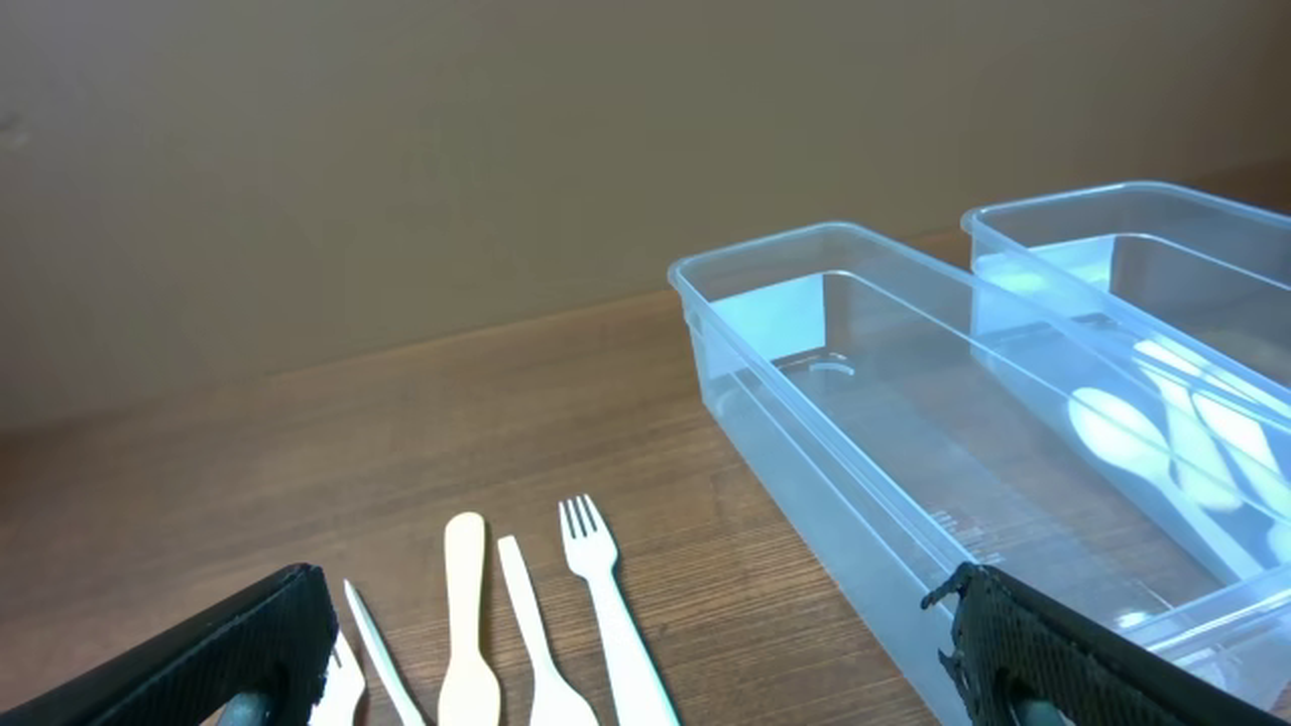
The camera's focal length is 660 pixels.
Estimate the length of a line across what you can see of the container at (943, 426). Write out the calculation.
Actual size ≈ 15.7 cm
Edge pixels: (839, 584), (1128, 367)
Size in the image = √((1128 - 839)² + (584 - 367)²) = 361 px
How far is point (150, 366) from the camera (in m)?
0.59
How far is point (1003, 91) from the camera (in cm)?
59.6
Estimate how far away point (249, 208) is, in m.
0.53
